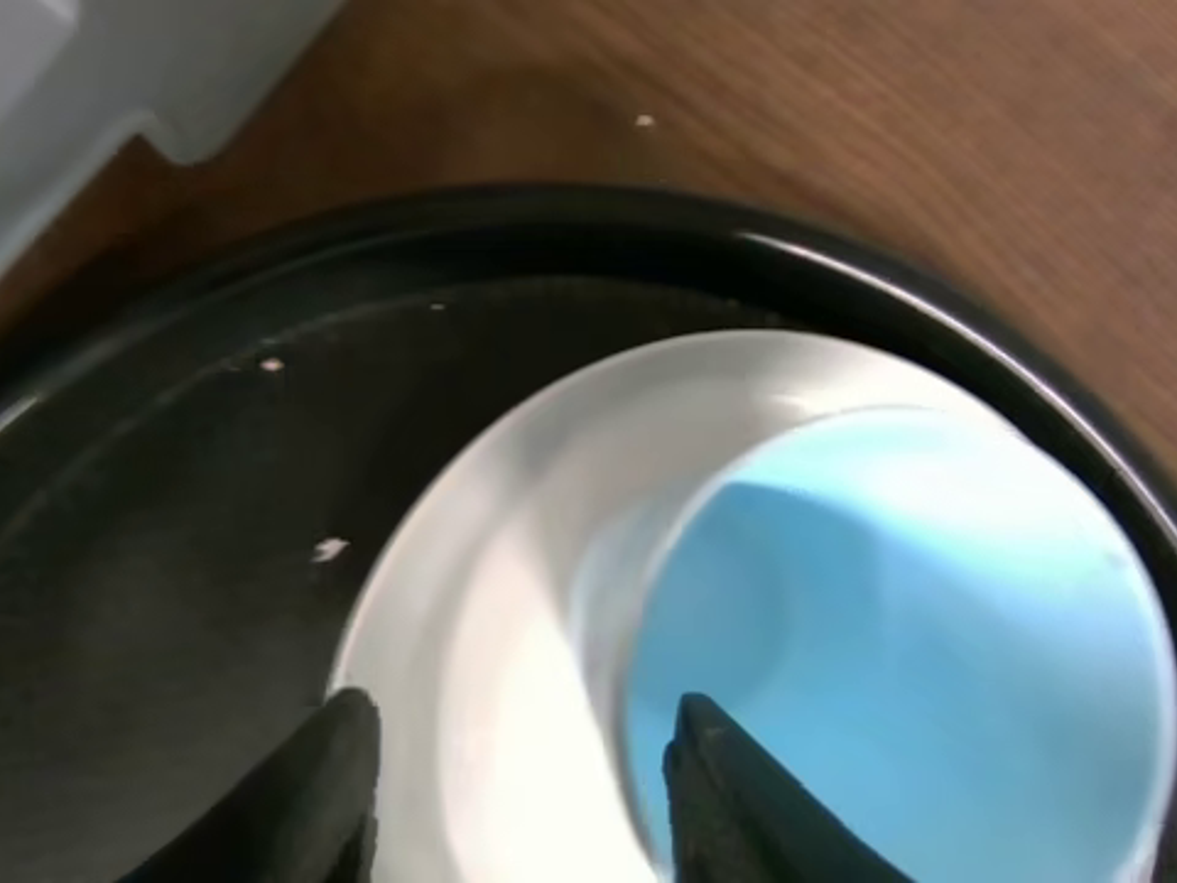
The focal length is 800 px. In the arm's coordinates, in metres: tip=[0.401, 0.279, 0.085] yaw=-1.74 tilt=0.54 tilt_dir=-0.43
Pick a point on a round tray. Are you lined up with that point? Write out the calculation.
Round tray: at (47, 658)
Where the gripper would land: (460, 629)
Error right in the picture ~ -0.087 m
Error up in the picture ~ -0.006 m
Picture right, in the arm's axes = (cos(yaw), sin(yaw)) = (cos(-1.74), sin(-1.74)) = (-0.168, -0.986)
Picture up, in the arm's axes = (-sin(yaw), cos(yaw)) = (0.986, -0.168)
Move = error right * picture right + error up * picture up = -0.087 * (-0.168, -0.986) + (-0.006) * (0.986, -0.168) = (0.009, 0.087) m
Goal = tip + move = (0.401, 0.279) + (0.009, 0.087) = (0.410, 0.366) m
Length of the move = sqrt(0.009**2 + 0.087**2) = 0.087 m
Lined up (within 0.02 m)? 0.087 >= 0.02, so no
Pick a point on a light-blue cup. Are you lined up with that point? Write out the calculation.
Light-blue cup: at (871, 683)
Where the gripper would land: (460, 629)
Error right in the picture ~ 0.070 m
Error up in the picture ~ -0.004 m
Picture right, in the arm's axes = (cos(yaw), sin(yaw)) = (cos(-1.74), sin(-1.74)) = (-0.168, -0.986)
Picture up, in the arm's axes = (-sin(yaw), cos(yaw)) = (0.986, -0.168)
Move = error right * picture right + error up * picture up = 0.070 * (-0.168, -0.986) + (-0.004) * (0.986, -0.168) = (-0.016, -0.068) m
Goal = tip + move = (0.401, 0.279) + (-0.016, -0.068) = (0.385, 0.211) m
Length of the move = sqrt((-0.016)**2 + (-0.068)**2) = 0.070 m
Lined up (within 0.02 m)? 0.070 >= 0.02, so no
